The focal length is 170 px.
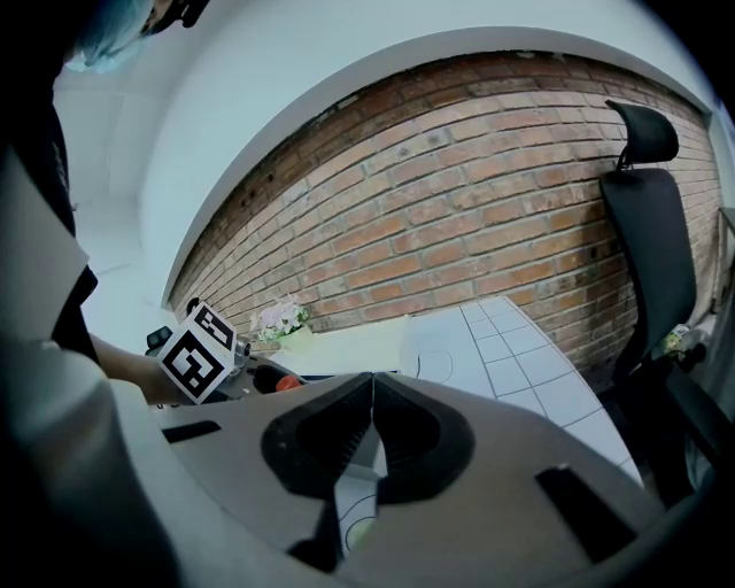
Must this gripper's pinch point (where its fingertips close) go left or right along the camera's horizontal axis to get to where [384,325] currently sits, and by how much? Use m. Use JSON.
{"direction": "right", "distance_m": 0.036}

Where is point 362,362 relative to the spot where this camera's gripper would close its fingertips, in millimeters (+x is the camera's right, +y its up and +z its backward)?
(-4, -59, -151)

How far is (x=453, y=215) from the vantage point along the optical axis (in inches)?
15.71

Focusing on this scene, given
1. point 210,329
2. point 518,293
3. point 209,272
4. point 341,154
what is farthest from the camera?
point 209,272

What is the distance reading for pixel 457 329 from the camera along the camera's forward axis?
363 millimetres

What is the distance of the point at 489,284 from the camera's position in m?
0.417

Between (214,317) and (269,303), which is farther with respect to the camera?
(269,303)

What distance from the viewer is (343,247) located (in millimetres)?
522

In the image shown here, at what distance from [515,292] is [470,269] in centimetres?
14.8

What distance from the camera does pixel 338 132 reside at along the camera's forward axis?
0.413 metres

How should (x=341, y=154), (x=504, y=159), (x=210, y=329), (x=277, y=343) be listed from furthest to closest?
(x=277, y=343), (x=341, y=154), (x=504, y=159), (x=210, y=329)

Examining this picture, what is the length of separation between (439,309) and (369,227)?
0.310m

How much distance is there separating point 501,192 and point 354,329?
1.628 feet

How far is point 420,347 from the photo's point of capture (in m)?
0.361

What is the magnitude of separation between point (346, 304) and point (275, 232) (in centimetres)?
38.7

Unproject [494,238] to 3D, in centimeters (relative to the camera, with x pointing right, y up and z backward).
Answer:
(32.0, 13.5, -38.0)

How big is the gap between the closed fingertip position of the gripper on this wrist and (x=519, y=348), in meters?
0.286

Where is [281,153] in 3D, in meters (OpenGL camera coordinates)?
(-0.313, 0.490, -0.485)

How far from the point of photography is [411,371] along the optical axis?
261mm

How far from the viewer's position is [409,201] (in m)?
0.423

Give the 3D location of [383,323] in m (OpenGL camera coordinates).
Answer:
(0.028, -0.068, -0.355)

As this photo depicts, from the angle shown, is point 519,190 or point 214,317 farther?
point 519,190

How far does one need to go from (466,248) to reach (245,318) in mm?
1058

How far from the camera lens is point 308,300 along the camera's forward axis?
630 mm

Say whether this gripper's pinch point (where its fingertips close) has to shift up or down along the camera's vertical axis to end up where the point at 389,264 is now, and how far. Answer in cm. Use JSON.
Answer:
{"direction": "up", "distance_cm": 12.8}

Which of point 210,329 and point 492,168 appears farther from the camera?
point 492,168

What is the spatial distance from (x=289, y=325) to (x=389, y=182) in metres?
0.505
